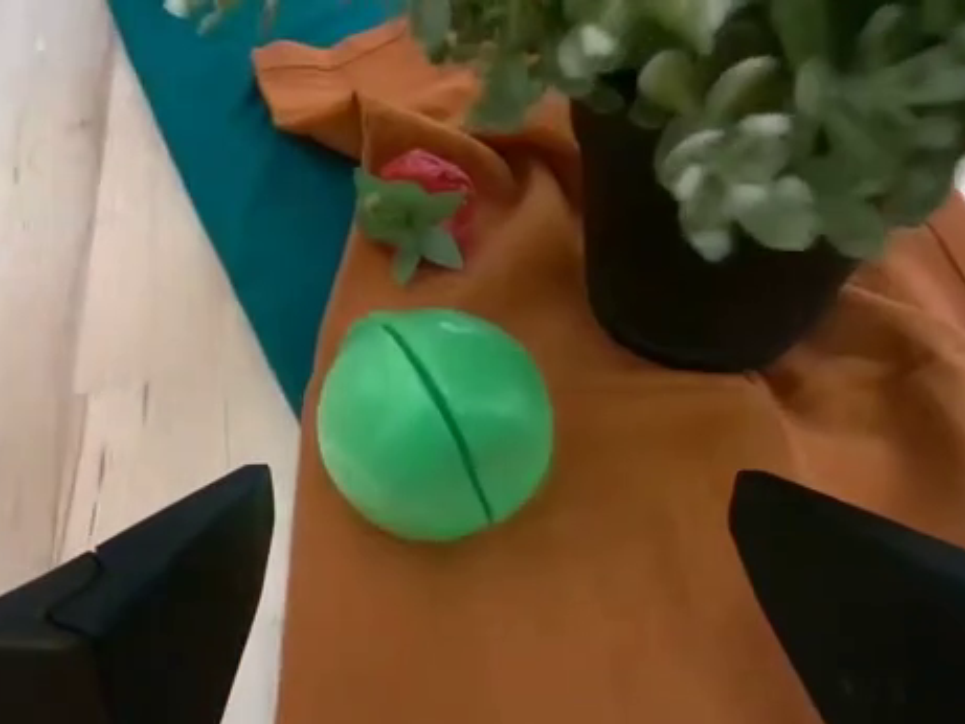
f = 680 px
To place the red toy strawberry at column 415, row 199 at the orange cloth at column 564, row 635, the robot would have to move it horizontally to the right in the image.
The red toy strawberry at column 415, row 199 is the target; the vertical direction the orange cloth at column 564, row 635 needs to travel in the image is up.
